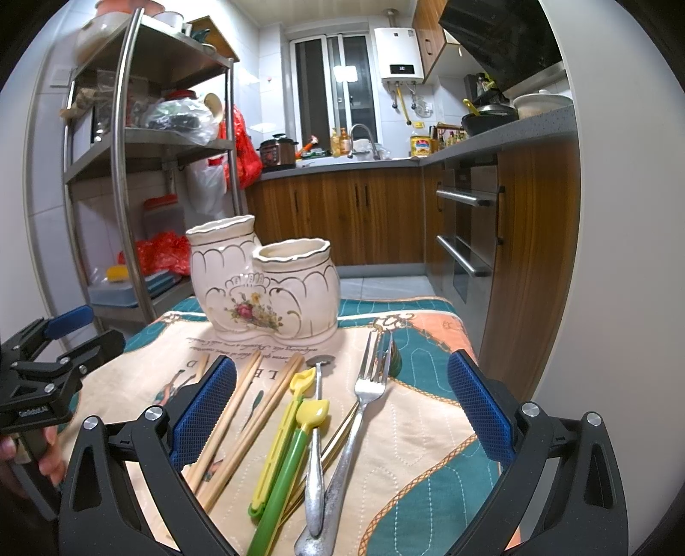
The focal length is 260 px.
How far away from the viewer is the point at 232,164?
0.859m

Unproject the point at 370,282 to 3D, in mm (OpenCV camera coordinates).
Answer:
(179, -1, 1741)

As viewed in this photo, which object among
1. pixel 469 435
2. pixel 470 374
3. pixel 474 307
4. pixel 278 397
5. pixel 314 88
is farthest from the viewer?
pixel 314 88

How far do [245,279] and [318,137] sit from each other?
88.28 inches

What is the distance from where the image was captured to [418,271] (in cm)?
175.2

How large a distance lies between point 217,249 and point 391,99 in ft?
7.207

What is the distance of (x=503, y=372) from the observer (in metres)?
0.553

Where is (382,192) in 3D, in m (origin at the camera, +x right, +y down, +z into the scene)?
(0.247, -0.571, 1.586)

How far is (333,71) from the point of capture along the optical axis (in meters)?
1.826

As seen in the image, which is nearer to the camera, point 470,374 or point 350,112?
point 470,374

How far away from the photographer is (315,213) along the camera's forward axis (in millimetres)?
1681

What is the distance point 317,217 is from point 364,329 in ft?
4.889

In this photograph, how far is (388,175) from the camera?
5.048 ft

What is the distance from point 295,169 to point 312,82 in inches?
45.00

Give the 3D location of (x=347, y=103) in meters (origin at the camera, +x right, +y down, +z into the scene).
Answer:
(0.035, -1.594, 1.944)

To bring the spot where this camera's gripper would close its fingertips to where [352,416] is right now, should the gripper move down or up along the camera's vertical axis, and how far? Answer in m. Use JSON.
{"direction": "down", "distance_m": 0.059}

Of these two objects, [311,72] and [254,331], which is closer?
[254,331]

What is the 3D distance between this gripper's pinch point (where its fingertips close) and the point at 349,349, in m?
0.134

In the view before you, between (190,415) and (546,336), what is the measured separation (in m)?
0.530

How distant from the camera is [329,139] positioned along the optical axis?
2084 mm

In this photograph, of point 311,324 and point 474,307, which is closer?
point 311,324

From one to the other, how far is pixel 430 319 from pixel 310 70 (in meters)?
2.562

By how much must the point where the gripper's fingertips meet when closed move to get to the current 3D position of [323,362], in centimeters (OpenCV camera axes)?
(-1.9, 3.7, 10.6)

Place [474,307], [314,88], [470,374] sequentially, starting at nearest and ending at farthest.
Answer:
[470,374] → [474,307] → [314,88]

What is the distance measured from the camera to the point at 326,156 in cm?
208.2

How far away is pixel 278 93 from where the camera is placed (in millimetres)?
1726

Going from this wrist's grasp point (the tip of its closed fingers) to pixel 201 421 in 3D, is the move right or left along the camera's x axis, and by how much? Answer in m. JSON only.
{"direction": "left", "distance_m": 0.050}
